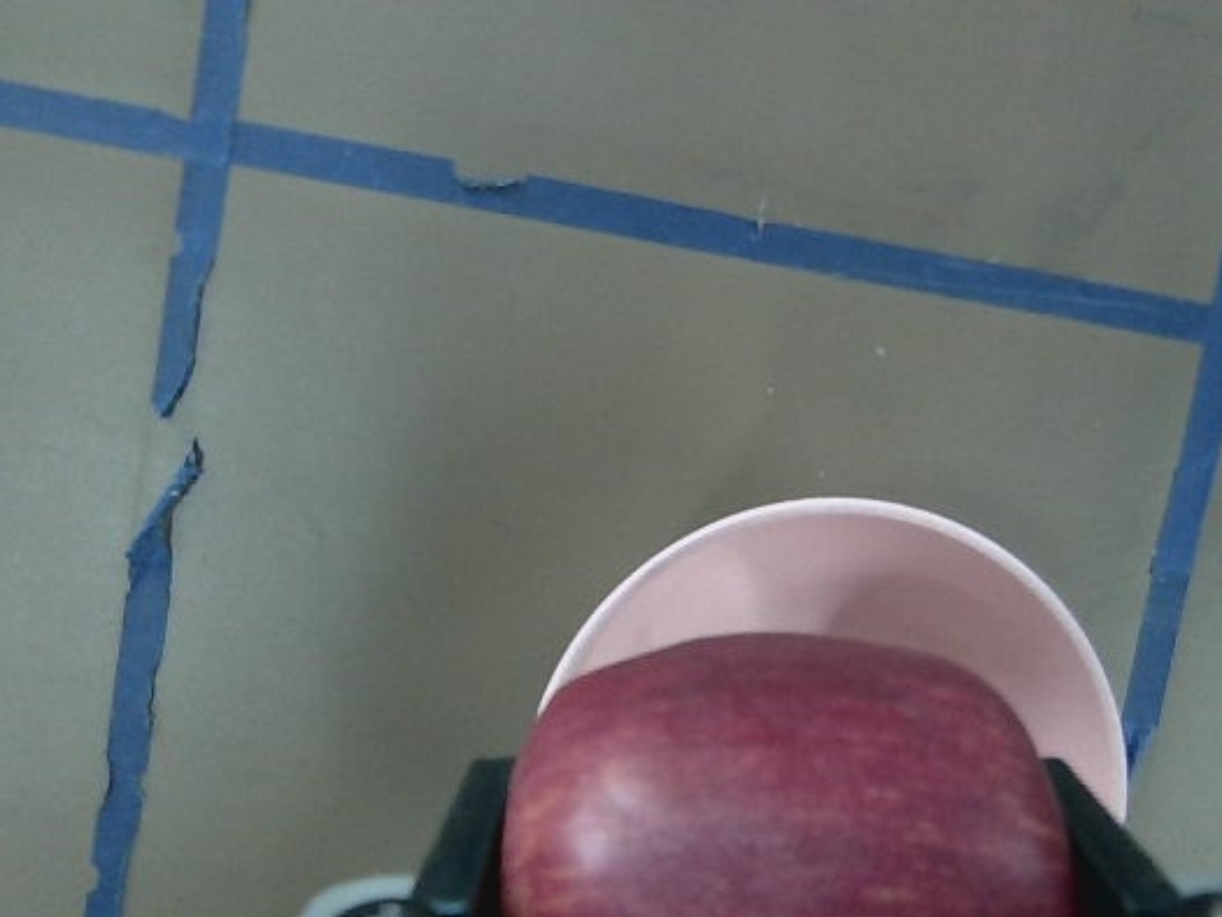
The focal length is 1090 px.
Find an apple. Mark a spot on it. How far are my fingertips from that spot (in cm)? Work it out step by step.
Where the fingertips would meet: at (765, 819), depth ≈ 15.9 cm
Apple: at (790, 894), depth ≈ 12.3 cm
Forward = object depth − fingertip depth = 12.3 − 15.9 = -3.6 cm
Right of the fingertips ≈ 0.0 cm
Down from the fingertips ≈ 0.0 cm
Distance = √(forward² + right² + down²) = √((-3.6)² + 0.0² + 0.0²) = 3.6 cm
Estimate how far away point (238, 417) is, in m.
0.249
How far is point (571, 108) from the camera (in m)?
0.247
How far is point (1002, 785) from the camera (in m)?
0.134
